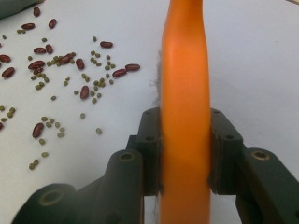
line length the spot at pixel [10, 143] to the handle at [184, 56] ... 18.3 cm
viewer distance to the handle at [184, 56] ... 9.1 cm
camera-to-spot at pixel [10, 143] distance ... 19.2 cm
